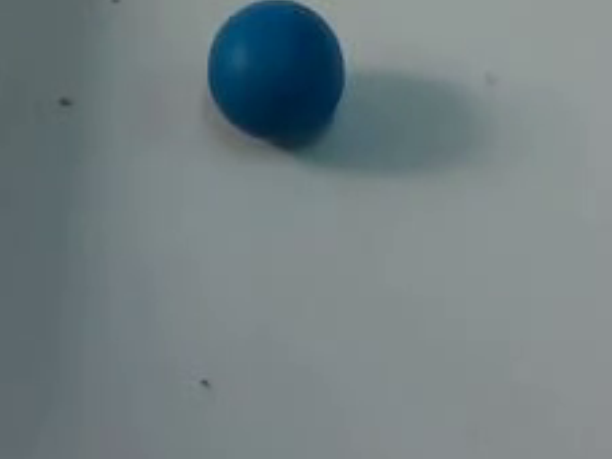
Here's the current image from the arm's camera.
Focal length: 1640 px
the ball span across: 4.0 cm.
